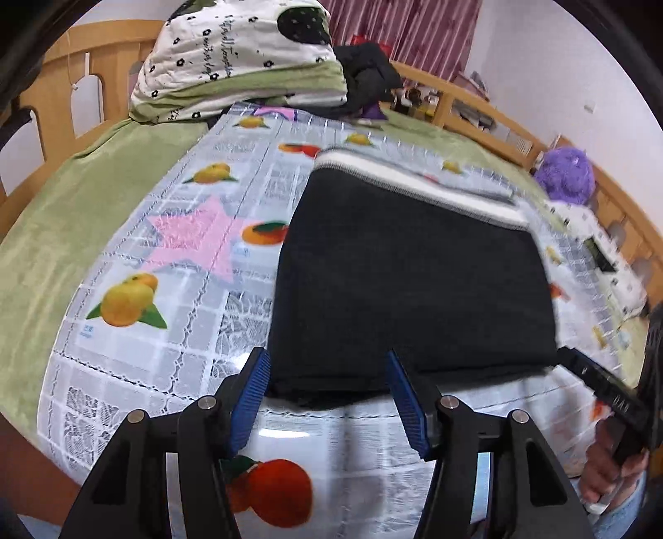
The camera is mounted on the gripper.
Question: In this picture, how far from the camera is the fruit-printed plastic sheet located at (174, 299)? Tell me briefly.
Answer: Along the camera's viewing axis, the fruit-printed plastic sheet located at (174, 299) is 19.0 cm out.

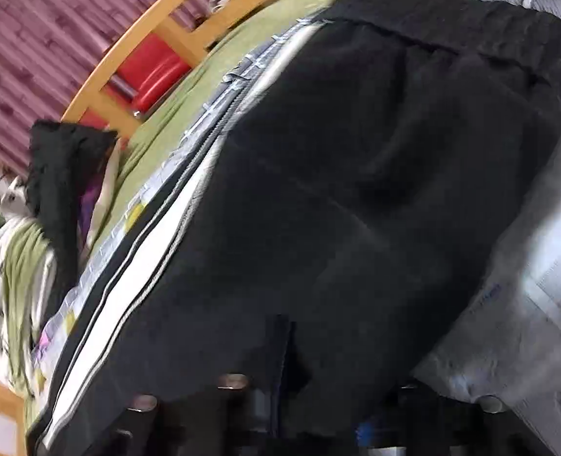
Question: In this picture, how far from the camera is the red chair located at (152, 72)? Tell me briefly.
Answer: Along the camera's viewing axis, the red chair located at (152, 72) is 159.1 cm out.

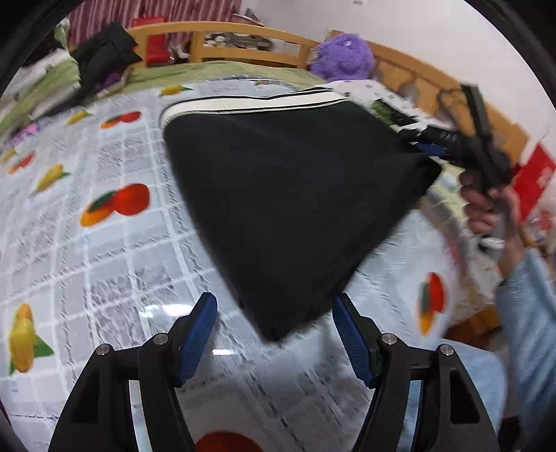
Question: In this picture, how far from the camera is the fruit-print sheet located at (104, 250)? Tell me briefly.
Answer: Along the camera's viewing axis, the fruit-print sheet located at (104, 250) is 13.9 cm out.

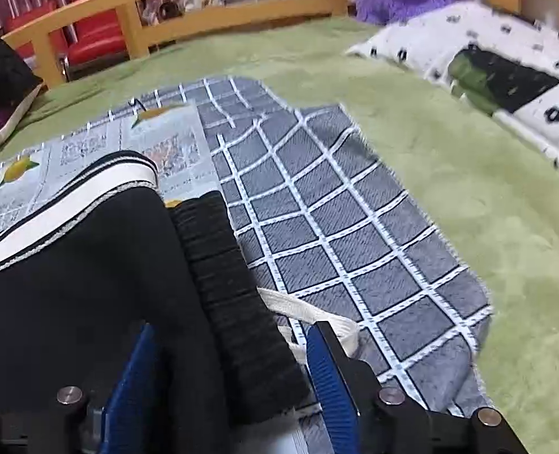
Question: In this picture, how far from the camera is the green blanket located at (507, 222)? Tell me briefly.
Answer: Along the camera's viewing axis, the green blanket located at (507, 222) is 26.5 cm out.

